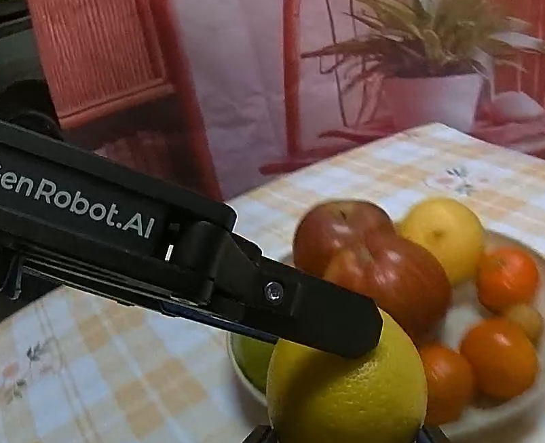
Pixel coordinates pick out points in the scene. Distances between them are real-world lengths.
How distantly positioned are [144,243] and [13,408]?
0.293 m

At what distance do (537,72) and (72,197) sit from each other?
2.394 feet

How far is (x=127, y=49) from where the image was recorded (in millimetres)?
654

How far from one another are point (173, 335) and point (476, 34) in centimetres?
56.6

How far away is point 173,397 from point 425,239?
0.574 feet

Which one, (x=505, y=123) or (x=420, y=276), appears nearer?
(x=420, y=276)

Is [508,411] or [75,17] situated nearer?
[508,411]

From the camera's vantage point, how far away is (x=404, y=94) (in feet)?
2.220

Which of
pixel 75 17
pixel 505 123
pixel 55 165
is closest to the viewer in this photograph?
pixel 55 165

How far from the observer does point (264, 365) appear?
24.1 centimetres

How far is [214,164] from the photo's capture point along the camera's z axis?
0.728 metres

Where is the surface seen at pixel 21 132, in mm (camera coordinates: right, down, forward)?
(-45, -18, 83)

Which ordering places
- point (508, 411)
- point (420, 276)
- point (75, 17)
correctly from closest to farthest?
point (508, 411) → point (420, 276) → point (75, 17)

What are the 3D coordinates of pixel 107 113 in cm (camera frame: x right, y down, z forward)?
(-23.7, -16.0, 69.3)

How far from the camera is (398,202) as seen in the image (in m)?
0.451

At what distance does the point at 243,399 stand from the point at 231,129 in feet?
1.631

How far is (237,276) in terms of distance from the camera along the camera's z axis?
0.369ft

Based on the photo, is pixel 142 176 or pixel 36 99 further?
pixel 36 99

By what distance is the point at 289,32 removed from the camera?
0.649 m

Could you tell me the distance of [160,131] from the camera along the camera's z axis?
70.6 cm

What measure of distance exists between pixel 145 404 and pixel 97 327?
0.113m

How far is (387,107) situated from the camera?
68.9 cm

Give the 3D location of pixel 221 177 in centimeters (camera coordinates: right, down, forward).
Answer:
(-7.5, -6.5, 73.7)
